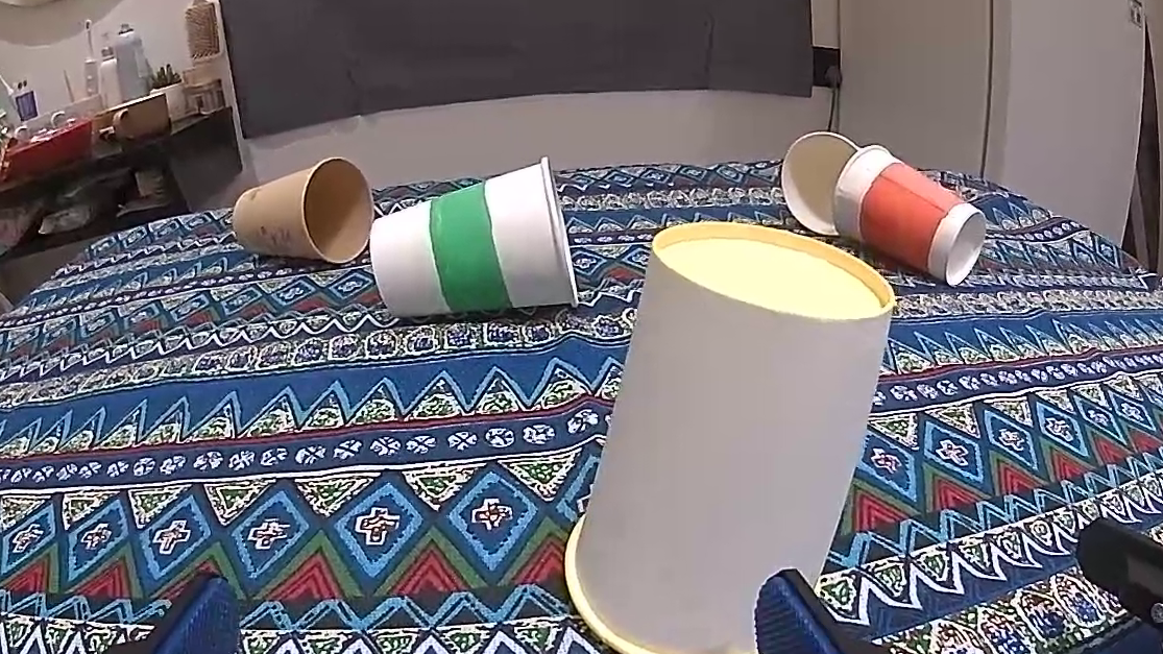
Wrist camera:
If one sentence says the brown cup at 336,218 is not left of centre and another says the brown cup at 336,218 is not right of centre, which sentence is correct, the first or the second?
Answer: the second
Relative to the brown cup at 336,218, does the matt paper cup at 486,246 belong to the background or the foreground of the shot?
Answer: the foreground
